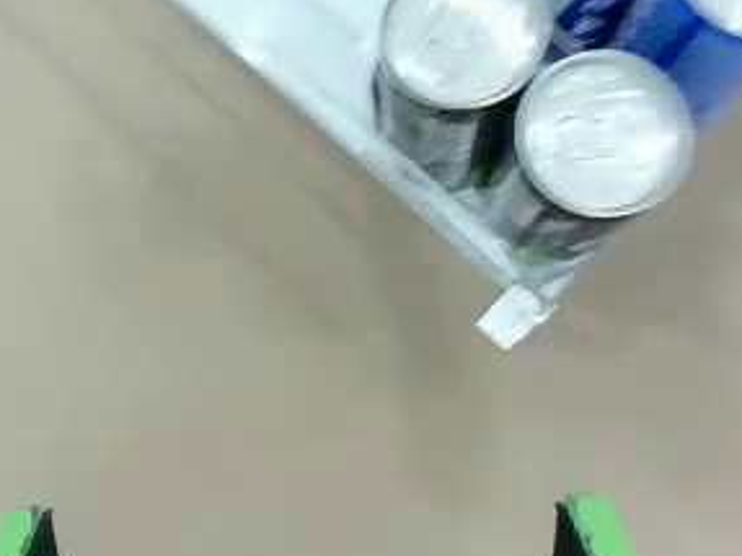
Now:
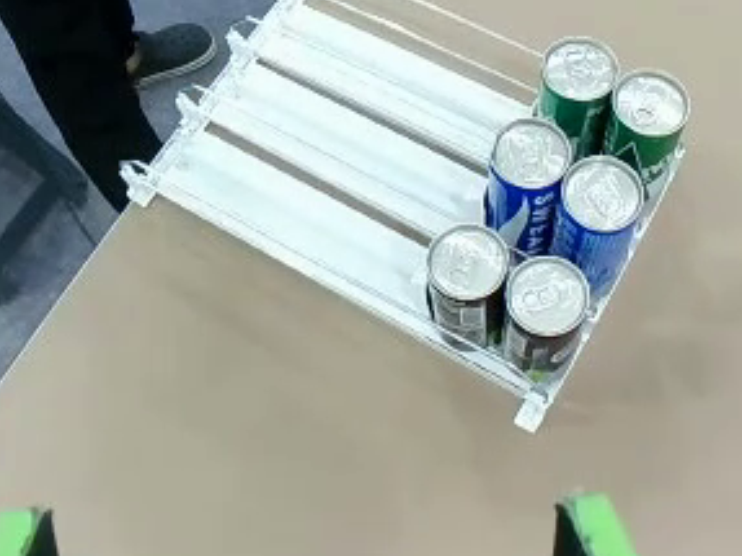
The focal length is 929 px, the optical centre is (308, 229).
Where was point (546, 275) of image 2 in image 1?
[609, 92]
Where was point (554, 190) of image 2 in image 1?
out of view
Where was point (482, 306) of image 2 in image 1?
[470, 123]
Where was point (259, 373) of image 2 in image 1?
[90, 153]
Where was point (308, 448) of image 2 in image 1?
[141, 291]
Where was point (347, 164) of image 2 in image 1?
out of view
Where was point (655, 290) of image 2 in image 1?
out of view
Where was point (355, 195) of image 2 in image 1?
out of view
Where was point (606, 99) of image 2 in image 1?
out of view
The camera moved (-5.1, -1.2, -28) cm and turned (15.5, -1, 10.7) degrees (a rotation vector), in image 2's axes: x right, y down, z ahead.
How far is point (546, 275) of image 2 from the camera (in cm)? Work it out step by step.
Same point in image 1: (609, 92)
Lens distortion: too large to triangulate
Estimated depth ≈ 55.6 cm
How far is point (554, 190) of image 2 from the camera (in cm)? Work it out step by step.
Same point in image 1: out of view, so can't triangulate
Estimated depth ≈ 56.9 cm
